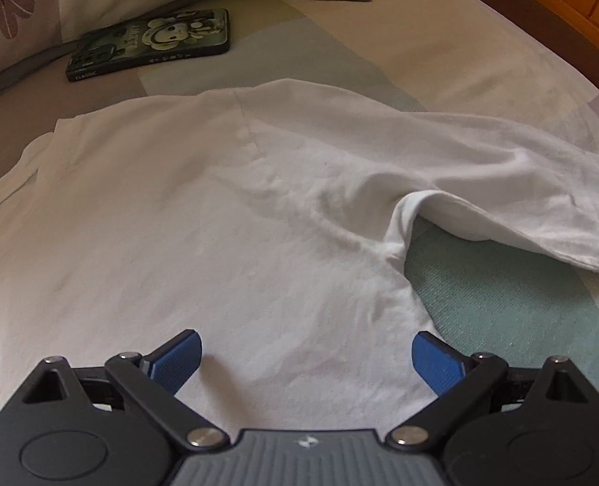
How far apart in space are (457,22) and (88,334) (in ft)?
1.50

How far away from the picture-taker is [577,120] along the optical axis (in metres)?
0.25

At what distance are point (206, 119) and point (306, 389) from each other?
178 mm

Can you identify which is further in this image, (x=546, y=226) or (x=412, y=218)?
(x=546, y=226)

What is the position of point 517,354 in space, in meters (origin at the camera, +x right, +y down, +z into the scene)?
(0.122, 0.062, 0.159)

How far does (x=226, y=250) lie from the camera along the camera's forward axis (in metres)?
0.18

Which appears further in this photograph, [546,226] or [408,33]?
[408,33]

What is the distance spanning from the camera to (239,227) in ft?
0.60

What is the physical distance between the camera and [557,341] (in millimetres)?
162

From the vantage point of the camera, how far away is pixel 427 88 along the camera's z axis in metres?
0.25

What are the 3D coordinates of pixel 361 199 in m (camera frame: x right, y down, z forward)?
(0.032, -0.023, 0.177)

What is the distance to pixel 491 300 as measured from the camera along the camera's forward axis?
0.568 ft

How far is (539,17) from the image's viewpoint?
320 millimetres

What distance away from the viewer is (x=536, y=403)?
0.06 metres

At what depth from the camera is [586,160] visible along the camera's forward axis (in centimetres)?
22.7

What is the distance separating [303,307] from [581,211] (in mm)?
222

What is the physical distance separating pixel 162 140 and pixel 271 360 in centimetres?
15.5

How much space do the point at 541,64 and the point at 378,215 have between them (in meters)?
0.34

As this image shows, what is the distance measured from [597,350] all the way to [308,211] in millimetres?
213

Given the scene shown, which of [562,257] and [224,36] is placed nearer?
[562,257]

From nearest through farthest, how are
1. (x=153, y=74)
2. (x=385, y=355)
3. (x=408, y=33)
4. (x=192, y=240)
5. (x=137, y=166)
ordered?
1. (x=385, y=355)
2. (x=192, y=240)
3. (x=137, y=166)
4. (x=153, y=74)
5. (x=408, y=33)

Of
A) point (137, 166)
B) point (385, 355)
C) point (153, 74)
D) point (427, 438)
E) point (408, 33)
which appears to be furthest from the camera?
point (408, 33)

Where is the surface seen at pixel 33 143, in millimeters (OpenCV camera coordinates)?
(-205, -78, 202)
